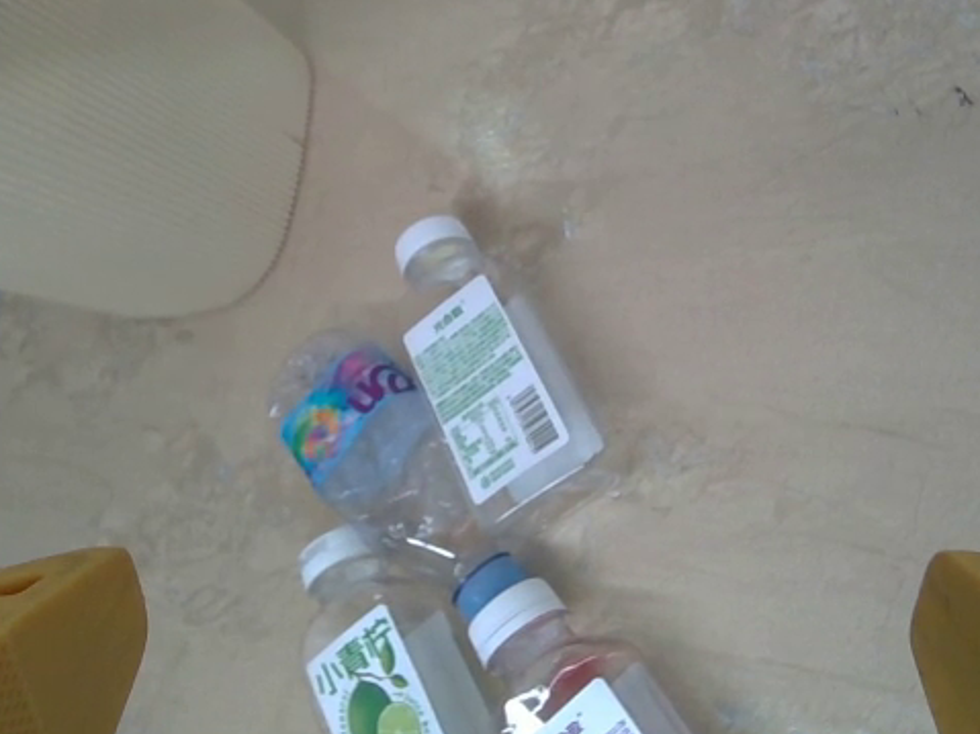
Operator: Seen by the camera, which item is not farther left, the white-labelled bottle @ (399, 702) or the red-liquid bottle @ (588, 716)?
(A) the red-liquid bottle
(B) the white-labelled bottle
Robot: (A)
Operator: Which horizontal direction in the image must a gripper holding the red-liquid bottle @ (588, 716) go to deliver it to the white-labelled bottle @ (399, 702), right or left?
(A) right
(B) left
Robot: (B)
